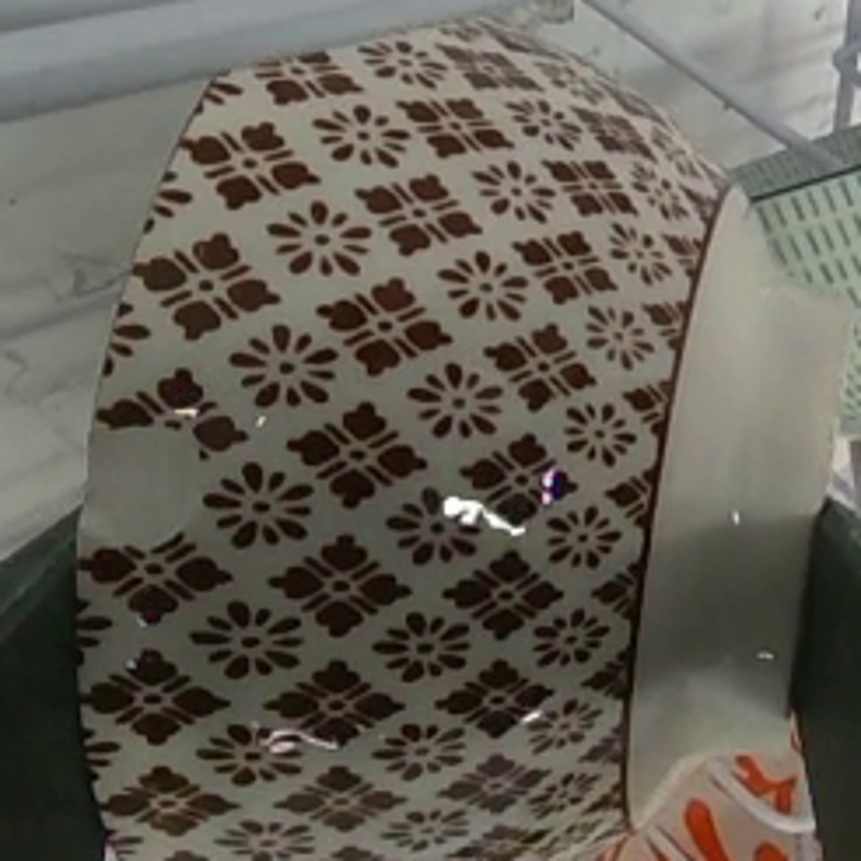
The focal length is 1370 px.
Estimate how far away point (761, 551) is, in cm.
12.8
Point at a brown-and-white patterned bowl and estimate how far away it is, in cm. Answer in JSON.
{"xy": [463, 411], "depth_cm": 11.4}
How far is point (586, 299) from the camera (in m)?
0.119
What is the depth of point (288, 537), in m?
0.112
